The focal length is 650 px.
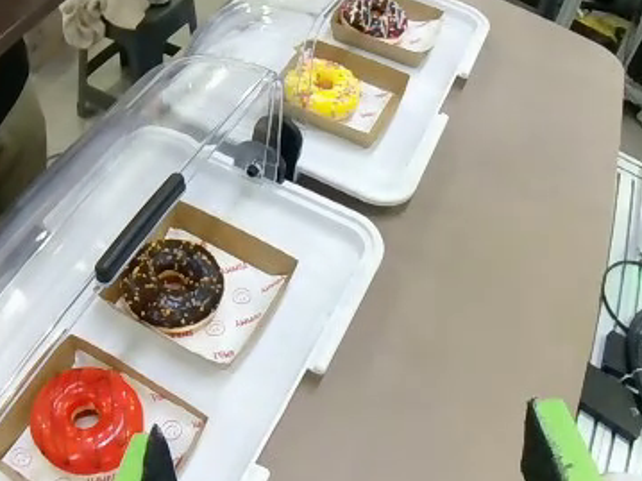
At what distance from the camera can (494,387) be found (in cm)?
60.3

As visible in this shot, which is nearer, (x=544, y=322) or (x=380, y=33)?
(x=544, y=322)

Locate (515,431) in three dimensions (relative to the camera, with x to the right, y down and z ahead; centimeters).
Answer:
(18.6, 18.1, 57.9)

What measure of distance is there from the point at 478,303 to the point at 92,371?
15.12 inches

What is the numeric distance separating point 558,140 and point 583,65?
0.212m

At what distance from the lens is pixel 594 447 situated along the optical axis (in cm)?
74.2

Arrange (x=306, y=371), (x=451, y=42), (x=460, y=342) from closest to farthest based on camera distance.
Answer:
1. (x=306, y=371)
2. (x=460, y=342)
3. (x=451, y=42)

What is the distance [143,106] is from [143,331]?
0.649ft

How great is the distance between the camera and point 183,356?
547mm

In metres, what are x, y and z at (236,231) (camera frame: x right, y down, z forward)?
(-0.079, -0.008, 0.611)

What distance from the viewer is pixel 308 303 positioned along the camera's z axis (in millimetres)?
608

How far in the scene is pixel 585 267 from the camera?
71.3 centimetres

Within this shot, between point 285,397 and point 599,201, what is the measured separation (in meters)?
0.493

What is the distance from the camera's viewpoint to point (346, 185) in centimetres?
68.3

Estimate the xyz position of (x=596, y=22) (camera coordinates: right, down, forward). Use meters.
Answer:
(1.187, -0.929, 2.507)

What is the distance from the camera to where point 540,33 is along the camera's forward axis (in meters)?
0.982

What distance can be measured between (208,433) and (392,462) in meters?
0.161

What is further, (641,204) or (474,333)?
(641,204)

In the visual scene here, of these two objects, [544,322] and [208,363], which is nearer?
[208,363]

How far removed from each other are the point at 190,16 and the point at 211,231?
1.323 m

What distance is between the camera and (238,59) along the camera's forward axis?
56.1cm

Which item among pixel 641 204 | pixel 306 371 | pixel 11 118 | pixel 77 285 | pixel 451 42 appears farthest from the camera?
pixel 641 204

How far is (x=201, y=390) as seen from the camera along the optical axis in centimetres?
53.4
